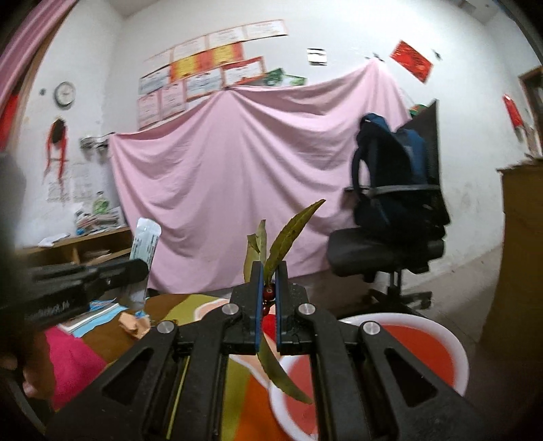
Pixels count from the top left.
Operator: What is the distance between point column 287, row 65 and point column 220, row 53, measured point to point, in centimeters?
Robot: Around 48.2 cm.
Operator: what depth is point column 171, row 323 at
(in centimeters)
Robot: It's roughly 6.5 cm from the lens.
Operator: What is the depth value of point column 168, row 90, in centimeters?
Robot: Roughly 113.6 cm from the viewpoint.
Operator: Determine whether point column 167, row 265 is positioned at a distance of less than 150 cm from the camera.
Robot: Yes.
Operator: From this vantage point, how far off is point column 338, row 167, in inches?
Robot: Roughly 42.2 in from the viewpoint.
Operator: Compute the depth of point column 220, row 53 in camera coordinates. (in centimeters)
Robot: I'd estimate 108.2 cm.
